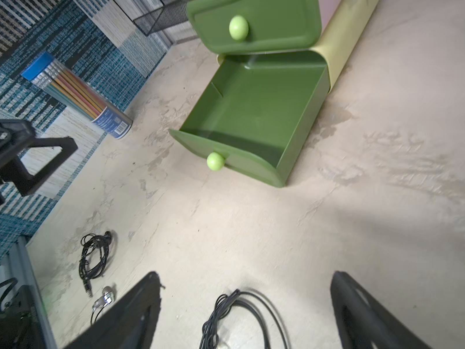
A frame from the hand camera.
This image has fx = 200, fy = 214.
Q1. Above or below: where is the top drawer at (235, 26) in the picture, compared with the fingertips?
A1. above

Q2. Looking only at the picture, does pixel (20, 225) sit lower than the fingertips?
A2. no

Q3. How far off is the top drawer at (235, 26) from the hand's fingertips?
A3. 263 millimeters

